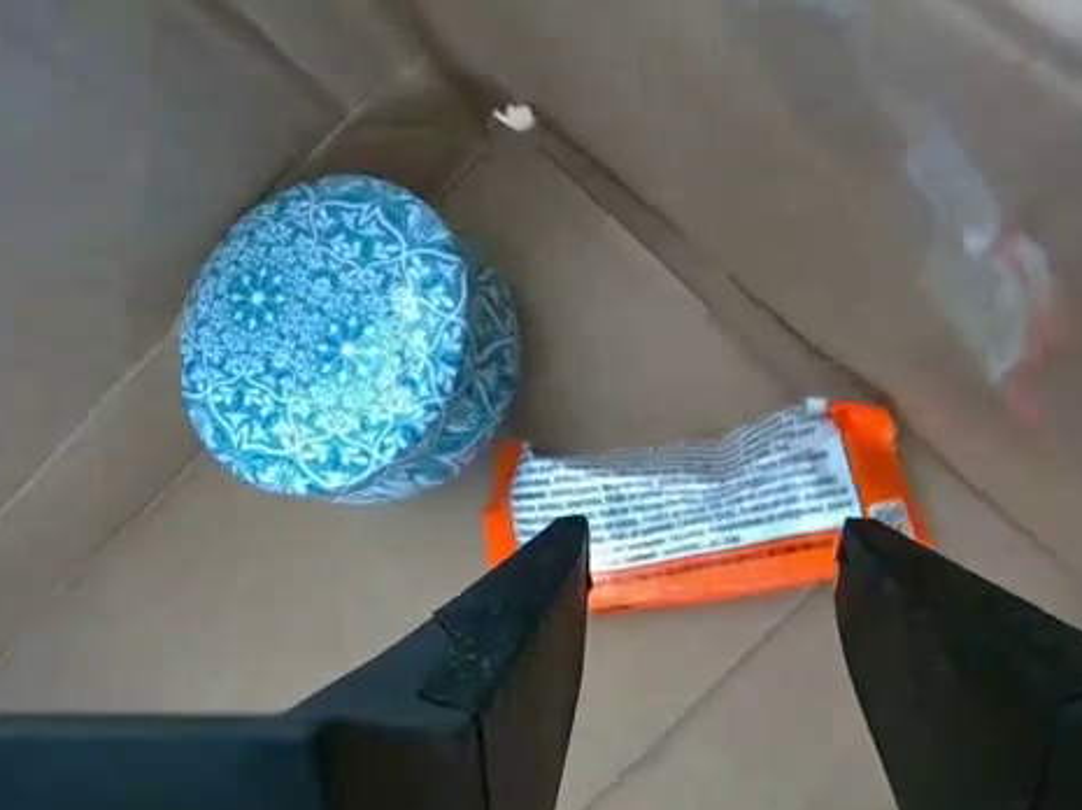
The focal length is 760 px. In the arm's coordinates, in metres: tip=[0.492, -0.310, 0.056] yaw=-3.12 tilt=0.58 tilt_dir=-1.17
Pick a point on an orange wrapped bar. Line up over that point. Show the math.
Orange wrapped bar: at (703, 503)
Spot straight below the gripper: (739, 550)
Error right in the picture ~ -0.006 m
Error up in the picture ~ 0.009 m
Picture right, in the arm's axes = (cos(yaw), sin(yaw)) = (cos(-3.12), sin(-3.12)) = (-1.000, -0.022)
Picture up, in the arm's axes = (-sin(yaw), cos(yaw)) = (0.022, -1.000)
Move = error right * picture right + error up * picture up = -0.006 * (-1.000, -0.022) + 0.009 * (0.022, -1.000) = (0.006, -0.009) m
New position = tip + move = (0.492, -0.310) + (0.006, -0.009) = (0.498, -0.319) m
Distance to move = sqrt(0.006**2 + (-0.009)**2) = 0.011 m
Lined up before the move (within 0.02 m)? 0.011 < 0.02, so yes
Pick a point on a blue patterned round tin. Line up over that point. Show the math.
Blue patterned round tin: at (345, 338)
Spot straight below the gripper: (739, 550)
Error right in the picture ~ -0.065 m
Error up in the picture ~ 0.036 m
Picture right, in the arm's axes = (cos(yaw), sin(yaw)) = (cos(-3.12), sin(-3.12)) = (-1.000, -0.022)
Picture up, in the arm's axes = (-sin(yaw), cos(yaw)) = (0.022, -1.000)
Move = error right * picture right + error up * picture up = -0.065 * (-1.000, -0.022) + 0.036 * (0.022, -1.000) = (0.066, -0.035) m
New position = tip + move = (0.492, -0.310) + (0.066, -0.035) = (0.558, -0.345) m
Distance to move = sqrt(0.066**2 + (-0.035)**2) = 0.075 m
Lined up before the move (within 0.02 m)? 0.075 >= 0.02, so no
